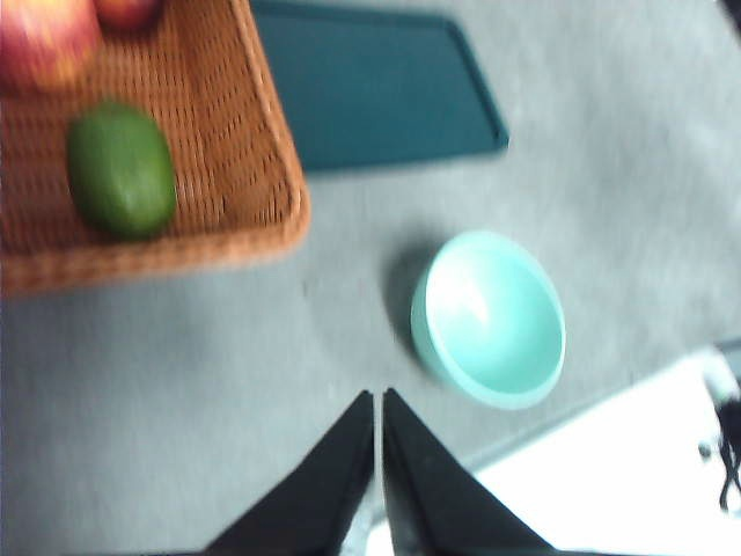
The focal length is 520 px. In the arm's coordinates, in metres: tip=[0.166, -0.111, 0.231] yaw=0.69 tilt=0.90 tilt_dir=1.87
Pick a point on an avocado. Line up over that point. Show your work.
Avocado: at (122, 173)
Going straight down, the gripper lands at: (216, 483)
Error right in the image ≈ -0.077 m
Error up in the image ≈ 0.136 m
Image right, in the arm's axes = (cos(yaw), sin(yaw)) = (cos(0.69), sin(0.69)) = (0.771, 0.637)
Image up, in the arm's axes = (-sin(yaw), cos(yaw)) = (-0.637, 0.771)
Move = error right * image right + error up * image up = -0.077 * (0.771, 0.637) + 0.136 * (-0.637, 0.771) = (-0.146, 0.056) m
Target = tip + move = (0.166, -0.111) + (-0.146, 0.056) = (0.020, -0.055) m
Length of the move = sqrt((-0.146)^2 + 0.056^2) = 0.156 m
Lined up before the move (within 0.02 m)? 0.156 >= 0.02, so no
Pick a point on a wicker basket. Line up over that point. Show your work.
Wicker basket: at (249, 152)
Going straight down, the gripper lands at: (216, 483)
Error right in the image ≈ -0.014 m (as if seen from straight overhead; perspective puts the point's pixel right of the landing spot)
Error up in the image ≈ 0.188 m
Image right, in the arm's axes = (cos(yaw), sin(yaw)) = (cos(0.69), sin(0.69)) = (0.771, 0.637)
Image up, in the arm's axes = (-sin(yaw), cos(yaw)) = (-0.637, 0.771)
Move = error right * image right + error up * image up = -0.014 * (0.771, 0.637) + 0.188 * (-0.637, 0.771) = (-0.131, 0.136) m
Target = tip + move = (0.166, -0.111) + (-0.131, 0.136) = (0.035, 0.025) m
Length of the move = sqrt((-0.131)^2 + 0.136^2) = 0.189 m
Lined up before the move (within 0.02 m)? 0.189 >= 0.02, so no
